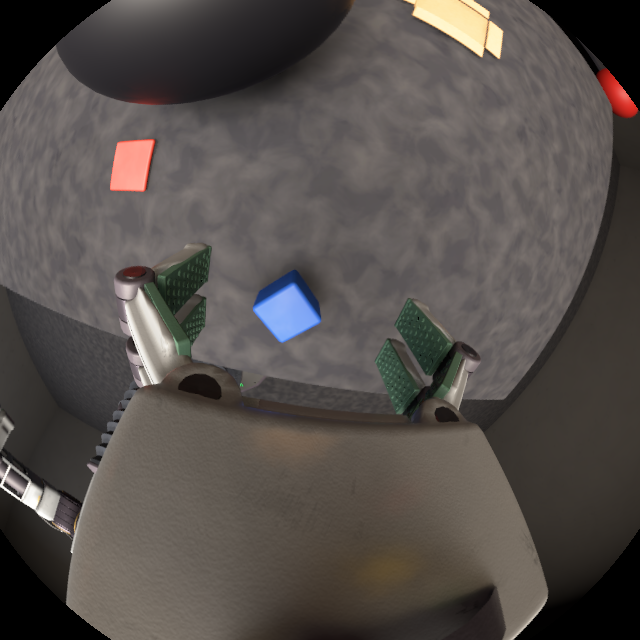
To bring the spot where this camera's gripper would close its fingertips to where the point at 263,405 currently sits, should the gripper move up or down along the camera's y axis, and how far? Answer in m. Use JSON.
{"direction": "down", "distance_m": 0.022}

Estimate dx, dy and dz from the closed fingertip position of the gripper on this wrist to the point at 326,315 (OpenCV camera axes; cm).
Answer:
(1.8, -0.1, 18.9)

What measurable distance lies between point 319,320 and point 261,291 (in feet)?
0.268

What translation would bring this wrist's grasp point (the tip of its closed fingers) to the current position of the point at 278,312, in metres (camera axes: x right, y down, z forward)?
(-0.037, -0.003, 0.125)

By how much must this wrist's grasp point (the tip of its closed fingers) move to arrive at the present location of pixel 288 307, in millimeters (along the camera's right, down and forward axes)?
(-26, -9, 122)

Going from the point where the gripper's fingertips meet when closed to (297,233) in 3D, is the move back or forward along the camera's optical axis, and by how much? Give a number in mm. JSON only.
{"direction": "forward", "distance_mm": 128}

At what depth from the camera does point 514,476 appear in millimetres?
1632

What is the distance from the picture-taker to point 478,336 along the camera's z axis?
36.5cm

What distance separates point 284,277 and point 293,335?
70mm

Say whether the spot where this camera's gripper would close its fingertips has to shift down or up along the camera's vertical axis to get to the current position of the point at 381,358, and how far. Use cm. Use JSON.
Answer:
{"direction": "down", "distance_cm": 3.0}

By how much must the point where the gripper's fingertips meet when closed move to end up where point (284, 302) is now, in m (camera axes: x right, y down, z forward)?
(-0.030, -0.014, 0.119)

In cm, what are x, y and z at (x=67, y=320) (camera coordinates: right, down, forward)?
(-208.4, 0.4, 106.8)

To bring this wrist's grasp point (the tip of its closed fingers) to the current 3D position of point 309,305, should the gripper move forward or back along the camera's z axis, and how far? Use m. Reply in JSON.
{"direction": "forward", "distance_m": 0.124}

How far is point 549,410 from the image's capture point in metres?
1.542

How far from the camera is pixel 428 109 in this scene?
175mm

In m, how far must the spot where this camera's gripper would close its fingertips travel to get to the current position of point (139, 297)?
0.087

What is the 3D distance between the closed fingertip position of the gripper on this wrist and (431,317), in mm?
70

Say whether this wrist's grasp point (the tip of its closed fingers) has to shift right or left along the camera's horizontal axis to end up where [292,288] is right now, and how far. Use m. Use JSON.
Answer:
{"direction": "left", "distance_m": 0.020}

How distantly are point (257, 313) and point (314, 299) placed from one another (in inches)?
2.88

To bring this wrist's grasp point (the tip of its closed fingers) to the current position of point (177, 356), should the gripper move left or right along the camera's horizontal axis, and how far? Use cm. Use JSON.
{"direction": "left", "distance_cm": 2.4}
